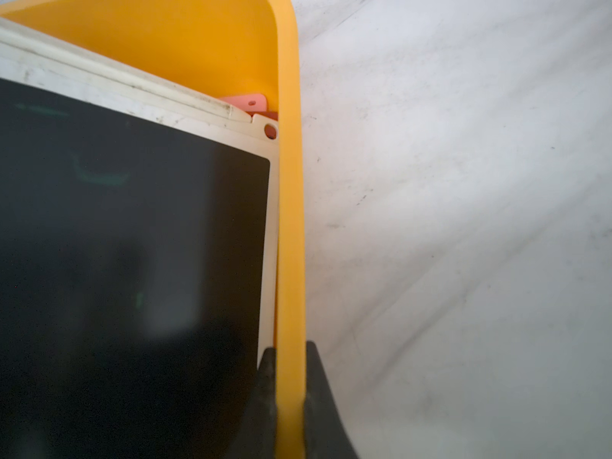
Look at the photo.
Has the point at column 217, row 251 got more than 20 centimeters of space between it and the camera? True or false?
false
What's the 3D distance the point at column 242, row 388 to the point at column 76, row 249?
7.7 centimeters
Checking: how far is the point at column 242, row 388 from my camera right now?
10.1 centimeters
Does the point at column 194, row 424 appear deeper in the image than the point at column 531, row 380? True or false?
false
